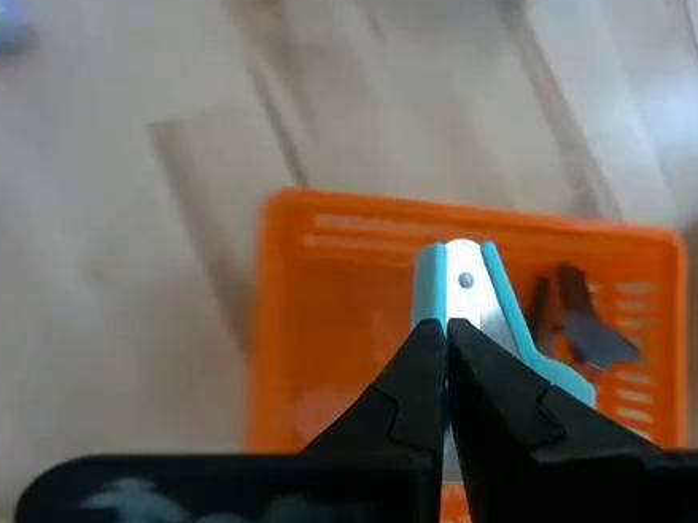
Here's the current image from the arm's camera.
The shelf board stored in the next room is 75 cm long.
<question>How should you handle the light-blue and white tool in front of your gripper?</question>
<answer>Grip it gently but firmly, and lift slowly.</answer>
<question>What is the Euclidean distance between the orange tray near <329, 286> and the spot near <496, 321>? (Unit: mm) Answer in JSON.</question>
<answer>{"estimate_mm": 97}</answer>
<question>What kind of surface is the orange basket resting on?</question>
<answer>The orange basket is resting on a light wood-look surface.</answer>
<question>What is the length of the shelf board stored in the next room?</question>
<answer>The shelf board is 75 cm long.</answer>
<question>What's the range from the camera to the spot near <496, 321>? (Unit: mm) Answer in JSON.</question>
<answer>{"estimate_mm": 119}</answer>
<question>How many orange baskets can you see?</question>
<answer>There is one orange basket.</answer>
